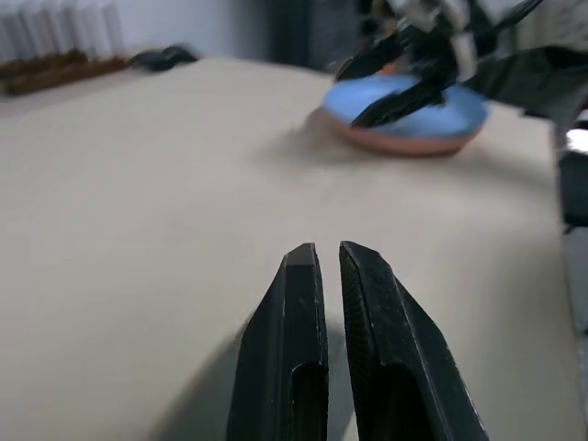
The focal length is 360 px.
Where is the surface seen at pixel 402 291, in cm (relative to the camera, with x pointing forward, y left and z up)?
(7.4, -2.2, -1.4)

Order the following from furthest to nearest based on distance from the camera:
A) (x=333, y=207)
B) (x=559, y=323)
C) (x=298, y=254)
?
1. (x=333, y=207)
2. (x=559, y=323)
3. (x=298, y=254)

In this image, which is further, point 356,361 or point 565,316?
point 565,316

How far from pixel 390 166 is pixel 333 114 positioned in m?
0.098

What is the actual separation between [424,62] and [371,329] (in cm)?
33.2

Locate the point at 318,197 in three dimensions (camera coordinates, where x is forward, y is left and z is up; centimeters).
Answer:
(31.0, -2.0, 2.1)

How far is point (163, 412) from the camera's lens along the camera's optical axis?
159 millimetres

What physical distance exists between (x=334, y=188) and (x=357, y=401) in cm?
25.8

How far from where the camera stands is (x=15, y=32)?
0.582 meters

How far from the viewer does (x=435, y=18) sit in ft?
0.986

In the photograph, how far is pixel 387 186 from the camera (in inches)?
12.80

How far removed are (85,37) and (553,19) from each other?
0.748 metres

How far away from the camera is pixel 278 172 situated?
34.3cm

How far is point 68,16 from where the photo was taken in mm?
644

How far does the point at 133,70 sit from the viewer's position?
64.0 cm

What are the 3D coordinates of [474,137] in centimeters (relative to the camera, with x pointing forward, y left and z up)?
(41.5, -20.8, 9.7)

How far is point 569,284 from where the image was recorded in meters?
0.239

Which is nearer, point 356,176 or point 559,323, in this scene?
point 559,323

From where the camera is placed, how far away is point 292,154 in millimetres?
370

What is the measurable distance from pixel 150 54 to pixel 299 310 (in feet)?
2.347

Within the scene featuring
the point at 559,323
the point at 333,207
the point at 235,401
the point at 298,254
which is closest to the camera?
the point at 235,401

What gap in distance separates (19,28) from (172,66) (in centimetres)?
24.0

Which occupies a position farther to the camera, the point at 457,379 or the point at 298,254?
the point at 298,254
